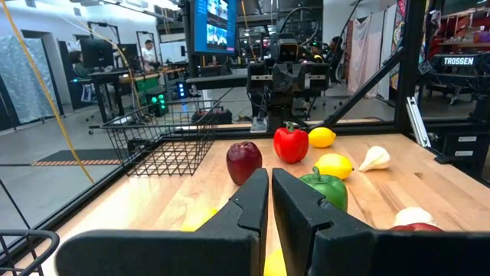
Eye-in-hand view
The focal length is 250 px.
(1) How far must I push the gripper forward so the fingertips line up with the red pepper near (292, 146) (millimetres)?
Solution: 414 mm
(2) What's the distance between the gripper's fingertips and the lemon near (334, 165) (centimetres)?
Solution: 39.6 cm
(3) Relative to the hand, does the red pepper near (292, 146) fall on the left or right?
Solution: Right
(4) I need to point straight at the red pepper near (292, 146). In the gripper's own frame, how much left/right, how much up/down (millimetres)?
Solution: Right by 88 mm, down by 142 mm
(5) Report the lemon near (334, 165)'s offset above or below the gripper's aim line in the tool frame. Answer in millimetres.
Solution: Down by 149 mm
